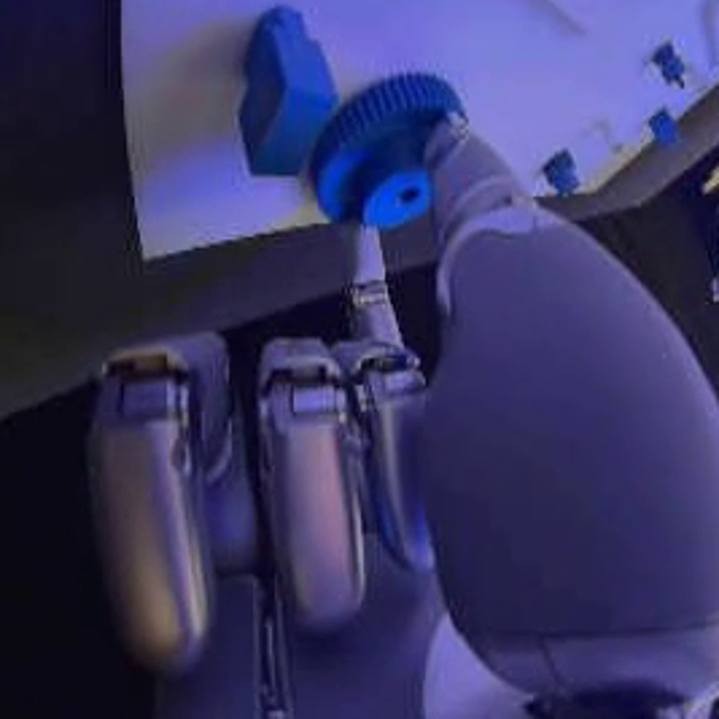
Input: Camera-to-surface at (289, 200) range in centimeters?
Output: 13.8 cm
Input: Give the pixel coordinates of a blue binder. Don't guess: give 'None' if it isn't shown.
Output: None
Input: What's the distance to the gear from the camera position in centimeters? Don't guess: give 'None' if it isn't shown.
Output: 10.8 cm
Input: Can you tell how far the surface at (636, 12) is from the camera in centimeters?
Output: 8.7 cm
